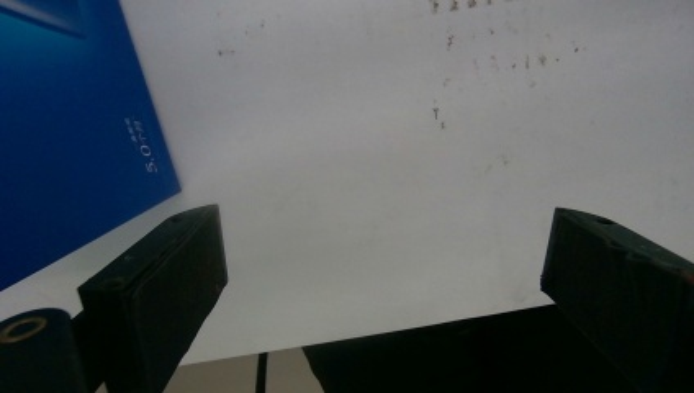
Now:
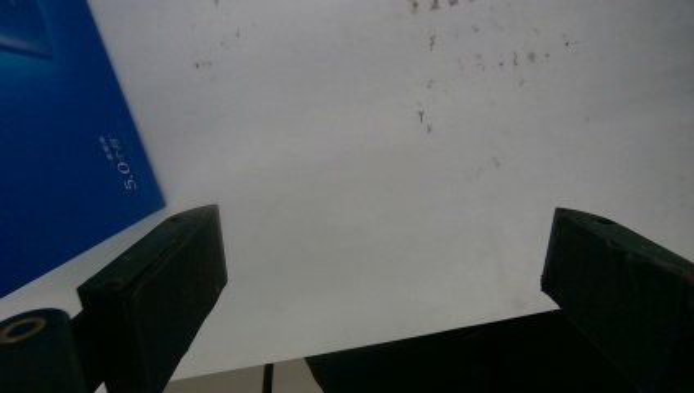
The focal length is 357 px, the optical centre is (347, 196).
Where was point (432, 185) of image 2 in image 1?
[443, 180]
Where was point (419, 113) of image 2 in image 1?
[434, 110]
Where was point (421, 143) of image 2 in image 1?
[434, 139]
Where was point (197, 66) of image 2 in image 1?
[220, 54]
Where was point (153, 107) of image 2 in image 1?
[173, 92]
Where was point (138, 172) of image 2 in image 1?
[158, 155]
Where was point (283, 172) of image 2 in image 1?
[300, 162]
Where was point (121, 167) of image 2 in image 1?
[144, 150]
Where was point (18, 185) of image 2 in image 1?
[56, 160]
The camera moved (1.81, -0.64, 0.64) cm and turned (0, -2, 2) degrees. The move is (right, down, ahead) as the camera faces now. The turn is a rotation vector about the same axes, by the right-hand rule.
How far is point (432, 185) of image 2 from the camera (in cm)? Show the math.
In image 1: (443, 180)
Lens distortion: small
Without the rotation = (443, 180) rotated by (0, 2, -2) degrees = (456, 176)
Parallax in x = 456 - 432 = 24 px
Pixels from centre = 456 - 347 = 109 px
Depth = (focal length * move right - pixels from centre * move ahead) / parallax = (357 * 1.81 - 109 * 0.64) / 24 = (646.17 - 69.76) / 24 = 576.41 / 24 = 24.0 cm
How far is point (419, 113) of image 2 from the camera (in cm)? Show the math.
In image 1: (434, 110)
Lens distortion: small
Without the rotation = (434, 110) rotated by (0, 2, -2) degrees = (444, 106)
Parallax in x = 444 - 419 = 25 px
Pixels from centre = 444 - 347 = 97 px
Depth = (focal length * move right - pixels from centre * move ahead) / parallax = (357 * 1.81 - 97 * 0.64) / 25 = (646.17 - 62.08) / 25 = 584.09 / 25 = 23.4 cm
